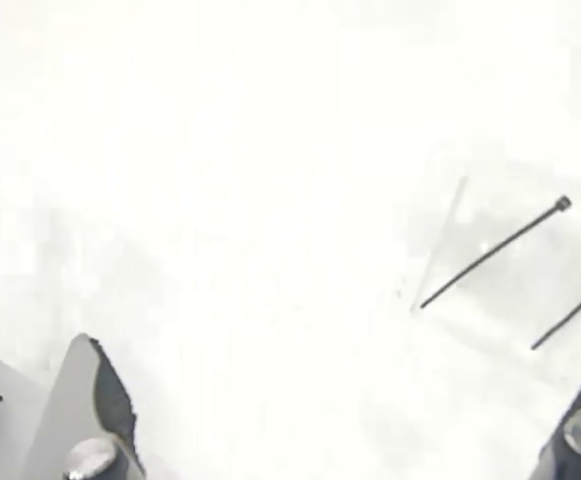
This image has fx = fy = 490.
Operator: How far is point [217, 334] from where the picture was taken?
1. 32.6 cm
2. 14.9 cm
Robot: 1
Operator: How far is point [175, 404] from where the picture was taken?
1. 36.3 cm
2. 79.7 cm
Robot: 1
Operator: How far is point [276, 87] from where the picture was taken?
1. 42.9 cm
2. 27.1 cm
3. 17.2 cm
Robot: 2
